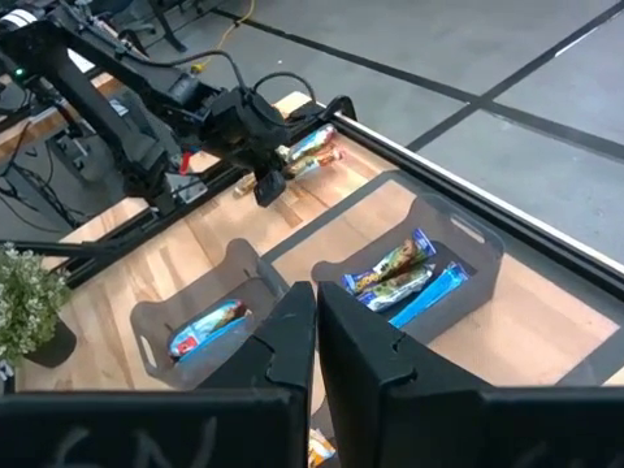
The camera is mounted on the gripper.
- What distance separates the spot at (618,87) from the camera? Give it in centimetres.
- Roughly 196.1 cm from the viewpoint.
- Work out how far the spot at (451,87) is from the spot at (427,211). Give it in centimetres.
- The distance is about 199.6 cm.
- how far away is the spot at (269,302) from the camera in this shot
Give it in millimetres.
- Roughly 611 mm from the viewpoint.
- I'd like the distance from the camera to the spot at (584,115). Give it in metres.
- The spot at (584,115) sits about 1.906 m away.
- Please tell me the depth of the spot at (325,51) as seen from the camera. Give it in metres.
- 3.097 m, roughly.
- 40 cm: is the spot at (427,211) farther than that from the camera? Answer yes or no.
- yes
